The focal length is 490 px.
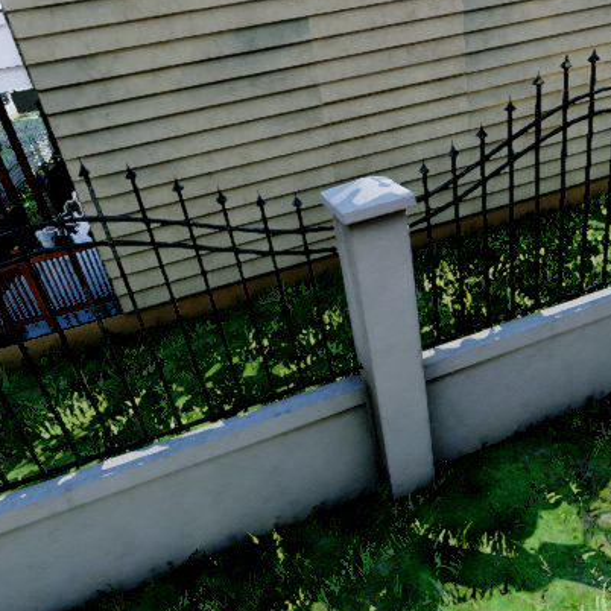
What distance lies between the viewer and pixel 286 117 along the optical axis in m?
5.66

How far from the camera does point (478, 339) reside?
3534 millimetres

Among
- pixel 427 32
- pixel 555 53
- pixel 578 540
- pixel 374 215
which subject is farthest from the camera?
pixel 555 53

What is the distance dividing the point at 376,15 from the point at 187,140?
268cm

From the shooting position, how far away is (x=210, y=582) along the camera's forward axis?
3597 mm

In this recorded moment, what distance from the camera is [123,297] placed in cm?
626

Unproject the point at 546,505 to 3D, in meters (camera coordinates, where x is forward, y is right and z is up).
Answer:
(3.52, 1.68, -1.36)

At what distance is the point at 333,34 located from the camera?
5.31m

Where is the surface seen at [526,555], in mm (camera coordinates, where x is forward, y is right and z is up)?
(3286, 1416, -1561)

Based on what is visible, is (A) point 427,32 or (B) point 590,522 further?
(A) point 427,32

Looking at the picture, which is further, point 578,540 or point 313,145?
point 313,145

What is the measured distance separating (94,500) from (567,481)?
3.20 metres

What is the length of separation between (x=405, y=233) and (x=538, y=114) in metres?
1.15

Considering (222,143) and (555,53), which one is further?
(555,53)

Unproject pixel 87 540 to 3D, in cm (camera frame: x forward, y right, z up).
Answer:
(338, -136, -144)

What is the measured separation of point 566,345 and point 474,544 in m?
1.57

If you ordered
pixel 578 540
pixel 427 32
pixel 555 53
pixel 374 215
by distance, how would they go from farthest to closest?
pixel 555 53 > pixel 427 32 > pixel 578 540 > pixel 374 215

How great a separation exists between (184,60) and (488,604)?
544 centimetres

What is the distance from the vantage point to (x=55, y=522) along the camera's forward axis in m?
3.25

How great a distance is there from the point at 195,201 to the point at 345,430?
3.58 m

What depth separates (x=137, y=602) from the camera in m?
3.60

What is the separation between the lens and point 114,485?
321cm

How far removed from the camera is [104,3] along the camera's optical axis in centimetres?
469
